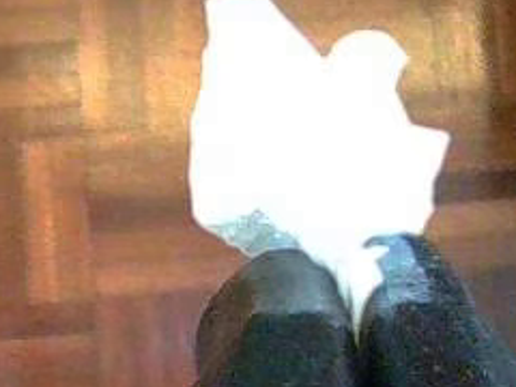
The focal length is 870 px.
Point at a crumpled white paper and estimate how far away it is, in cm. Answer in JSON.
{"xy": [304, 142], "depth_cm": 10.2}
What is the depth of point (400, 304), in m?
0.075
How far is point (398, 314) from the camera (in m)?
0.073
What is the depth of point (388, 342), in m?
0.070
